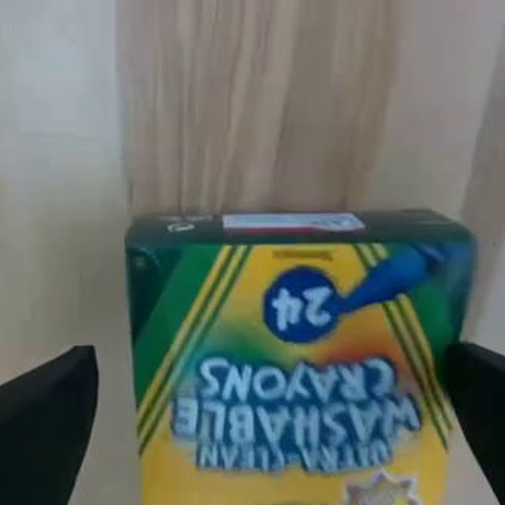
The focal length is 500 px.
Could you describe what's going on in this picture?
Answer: A green and yellow box of washable crayons is seen upside down between two black gripper fingers. Behind it is a pale, wood-grained surface. The picture is a little blurry.
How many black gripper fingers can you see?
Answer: There are two black gripper fingers in view.
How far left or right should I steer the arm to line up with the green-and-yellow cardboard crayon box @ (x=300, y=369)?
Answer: Right 0.2 inches.
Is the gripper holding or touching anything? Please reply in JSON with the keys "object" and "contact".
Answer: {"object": "crayon box", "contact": "unclear; the box is between the fingers, with a visible gap on the left and the right finger at or near its edge"}
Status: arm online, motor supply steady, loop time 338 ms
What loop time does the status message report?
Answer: 338 ms
